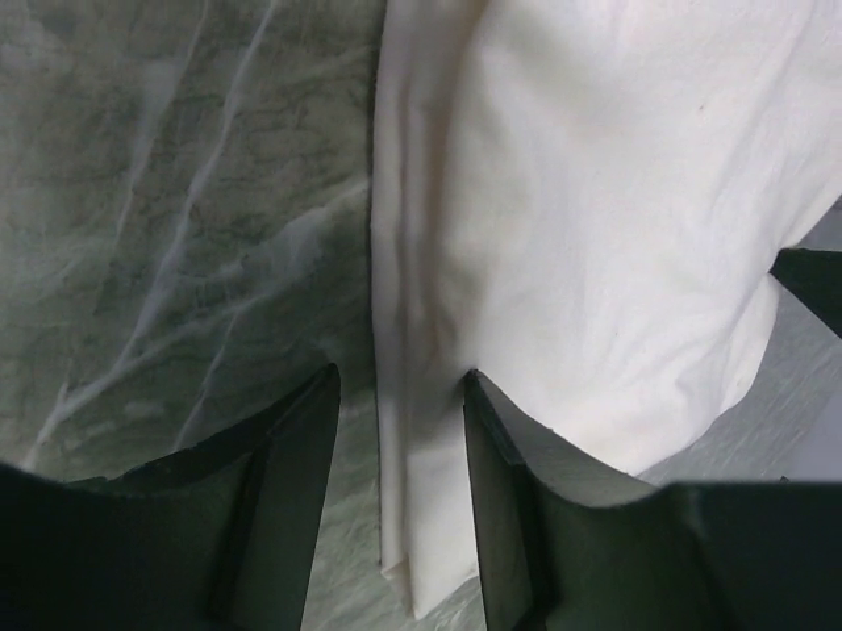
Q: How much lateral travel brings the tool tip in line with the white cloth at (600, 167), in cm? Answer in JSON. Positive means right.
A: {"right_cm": 5.8}
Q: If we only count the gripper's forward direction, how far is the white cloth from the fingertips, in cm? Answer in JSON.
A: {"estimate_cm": 4.7}
